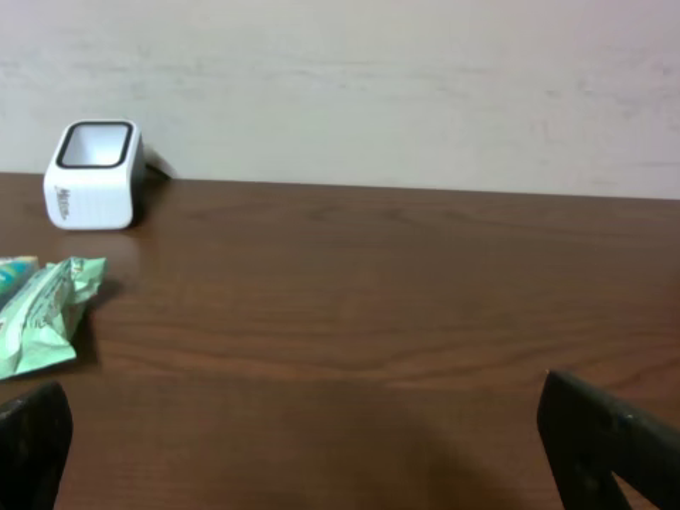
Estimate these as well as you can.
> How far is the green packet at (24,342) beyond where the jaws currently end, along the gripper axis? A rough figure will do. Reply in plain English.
Measured along the approach axis, the fingertips are short of the green packet at (24,342) by 17 cm.
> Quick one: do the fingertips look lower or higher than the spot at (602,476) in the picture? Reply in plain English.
The fingertips are higher in the picture.
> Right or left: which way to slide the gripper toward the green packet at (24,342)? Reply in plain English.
To bring the tool in line with the green packet at (24,342), nudge it left.
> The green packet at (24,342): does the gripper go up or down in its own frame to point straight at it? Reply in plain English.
In gripper coordinates, the vertical direction toward the green packet at (24,342) is down.
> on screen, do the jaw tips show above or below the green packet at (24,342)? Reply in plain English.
In the camera image, the jaw tips are below the green packet at (24,342).
